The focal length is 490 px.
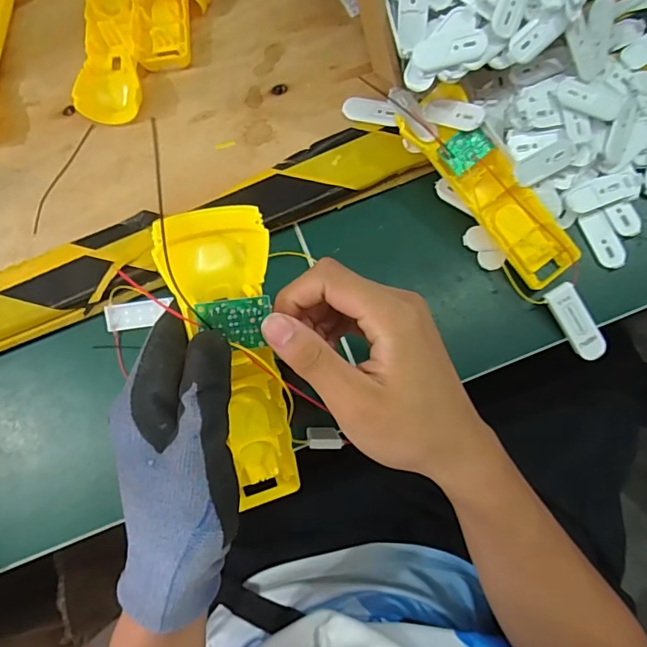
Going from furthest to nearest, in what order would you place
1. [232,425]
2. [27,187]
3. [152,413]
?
1. [27,187]
2. [232,425]
3. [152,413]

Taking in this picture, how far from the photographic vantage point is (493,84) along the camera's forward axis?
0.368 metres

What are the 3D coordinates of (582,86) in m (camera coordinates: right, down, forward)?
(0.183, -0.167, 0.348)

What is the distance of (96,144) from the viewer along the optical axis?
0.401 meters

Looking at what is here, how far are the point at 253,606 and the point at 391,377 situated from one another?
12.35 inches

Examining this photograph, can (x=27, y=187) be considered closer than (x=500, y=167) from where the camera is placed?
No

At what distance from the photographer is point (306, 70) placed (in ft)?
1.302

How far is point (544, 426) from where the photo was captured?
549 mm

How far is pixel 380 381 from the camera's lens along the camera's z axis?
0.766 ft

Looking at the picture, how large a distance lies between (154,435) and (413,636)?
0.261 m

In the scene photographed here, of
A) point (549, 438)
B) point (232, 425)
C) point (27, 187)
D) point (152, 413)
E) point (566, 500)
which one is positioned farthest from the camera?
point (549, 438)

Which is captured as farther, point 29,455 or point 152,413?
point 29,455

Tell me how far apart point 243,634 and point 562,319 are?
14.78 inches

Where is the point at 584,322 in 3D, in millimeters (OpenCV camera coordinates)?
(184, -1, 347)

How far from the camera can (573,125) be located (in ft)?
1.144

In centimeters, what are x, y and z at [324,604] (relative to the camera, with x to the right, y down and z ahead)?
(0.1, 23.2, 40.7)

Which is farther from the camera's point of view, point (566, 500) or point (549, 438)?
point (549, 438)

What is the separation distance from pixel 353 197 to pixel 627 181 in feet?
0.660

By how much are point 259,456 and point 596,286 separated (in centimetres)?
27.2

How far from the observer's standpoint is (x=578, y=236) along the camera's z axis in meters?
0.367

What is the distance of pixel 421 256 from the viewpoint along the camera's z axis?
1.242 ft

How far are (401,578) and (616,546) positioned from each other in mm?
241

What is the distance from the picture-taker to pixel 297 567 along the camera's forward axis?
0.455m
